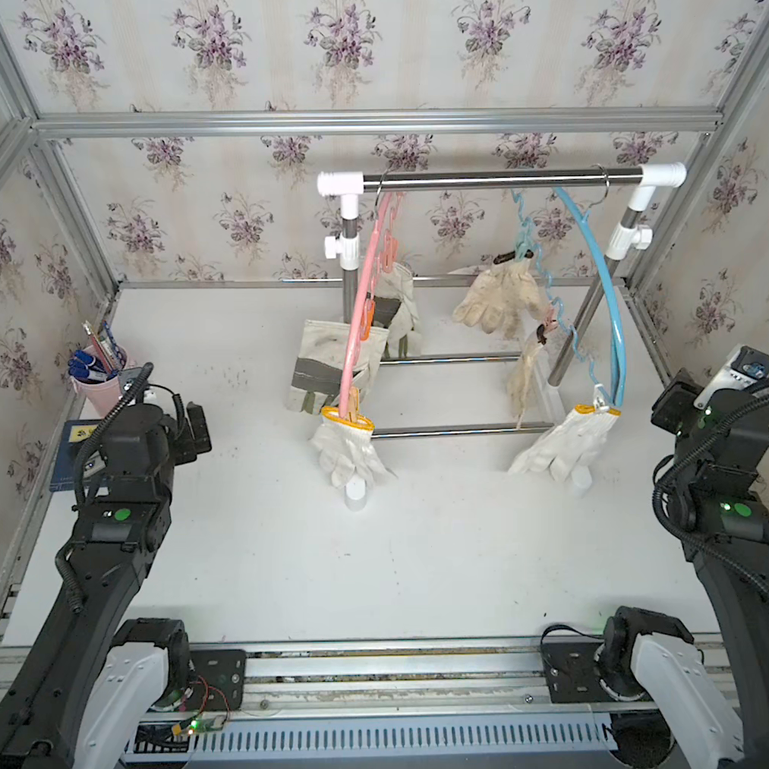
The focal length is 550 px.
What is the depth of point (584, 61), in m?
0.928
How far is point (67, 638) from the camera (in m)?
0.464
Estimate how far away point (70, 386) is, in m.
0.957
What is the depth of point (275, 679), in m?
0.761
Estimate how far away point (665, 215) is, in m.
1.134
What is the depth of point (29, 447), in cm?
98.4
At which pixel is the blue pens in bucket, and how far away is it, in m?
(102, 360), 0.980 m
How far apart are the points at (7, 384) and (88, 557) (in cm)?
53.8
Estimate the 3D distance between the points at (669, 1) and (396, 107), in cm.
44.4
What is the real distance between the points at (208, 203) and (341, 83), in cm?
36.5
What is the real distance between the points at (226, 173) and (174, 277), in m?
0.303
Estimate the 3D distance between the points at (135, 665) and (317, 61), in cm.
89.2
